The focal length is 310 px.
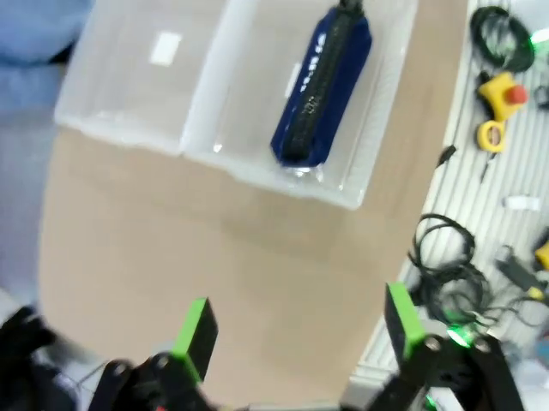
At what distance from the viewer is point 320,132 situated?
1.221 feet

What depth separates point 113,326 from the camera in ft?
1.540

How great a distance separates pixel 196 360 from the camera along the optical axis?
0.366 feet

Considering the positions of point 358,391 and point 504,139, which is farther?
point 358,391

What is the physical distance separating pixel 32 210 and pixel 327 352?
177.9cm

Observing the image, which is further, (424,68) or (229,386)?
(229,386)

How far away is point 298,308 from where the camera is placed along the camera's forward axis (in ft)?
1.467

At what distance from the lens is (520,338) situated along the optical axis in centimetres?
57.2

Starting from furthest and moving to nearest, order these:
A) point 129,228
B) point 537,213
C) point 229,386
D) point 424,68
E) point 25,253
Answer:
point 25,253 → point 537,213 → point 229,386 → point 129,228 → point 424,68

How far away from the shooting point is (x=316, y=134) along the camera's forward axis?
0.365 metres

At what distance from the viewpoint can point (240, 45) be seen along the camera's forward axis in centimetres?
38.0

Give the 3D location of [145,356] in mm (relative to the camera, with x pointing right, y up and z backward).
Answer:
(-230, -256, -474)

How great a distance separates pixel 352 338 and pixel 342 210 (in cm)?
20.5

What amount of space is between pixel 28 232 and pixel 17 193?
249 millimetres

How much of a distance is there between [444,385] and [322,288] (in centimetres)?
36.7

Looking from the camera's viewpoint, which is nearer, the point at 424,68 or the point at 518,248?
the point at 424,68

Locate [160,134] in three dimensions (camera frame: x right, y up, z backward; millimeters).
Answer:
(-165, 109, -417)

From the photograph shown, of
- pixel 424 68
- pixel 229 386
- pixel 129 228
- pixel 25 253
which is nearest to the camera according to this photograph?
pixel 424 68

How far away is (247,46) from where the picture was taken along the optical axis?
393mm

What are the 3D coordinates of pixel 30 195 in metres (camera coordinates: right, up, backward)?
(-1.411, 0.090, -1.393)

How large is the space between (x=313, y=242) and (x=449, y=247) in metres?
0.324

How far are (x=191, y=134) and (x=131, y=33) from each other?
23.1 cm

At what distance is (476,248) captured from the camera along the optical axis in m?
0.558
